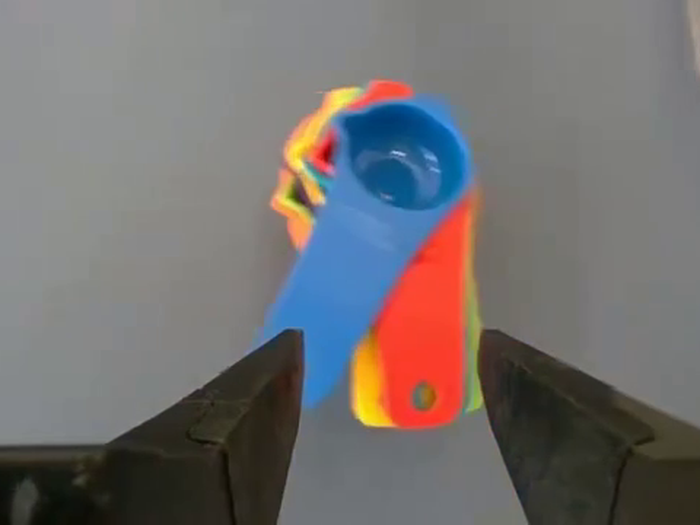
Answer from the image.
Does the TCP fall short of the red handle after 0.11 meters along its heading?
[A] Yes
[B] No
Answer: [B] No
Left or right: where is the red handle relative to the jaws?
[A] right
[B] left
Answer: [A] right
